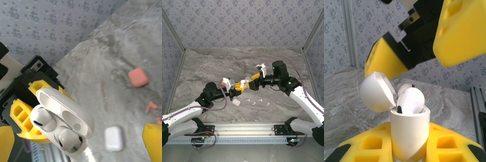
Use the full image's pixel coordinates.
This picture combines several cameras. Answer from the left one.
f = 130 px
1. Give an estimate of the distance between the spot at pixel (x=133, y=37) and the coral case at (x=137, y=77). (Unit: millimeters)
204 millimeters
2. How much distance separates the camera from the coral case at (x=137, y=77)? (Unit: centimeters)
38.8 centimeters
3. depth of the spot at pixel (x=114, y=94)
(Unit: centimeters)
42.2 centimeters
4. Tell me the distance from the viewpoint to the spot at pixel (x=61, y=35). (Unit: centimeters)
70.8 centimeters
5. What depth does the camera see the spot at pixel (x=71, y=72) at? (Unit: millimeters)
599 millimeters
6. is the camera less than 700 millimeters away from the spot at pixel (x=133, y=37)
yes
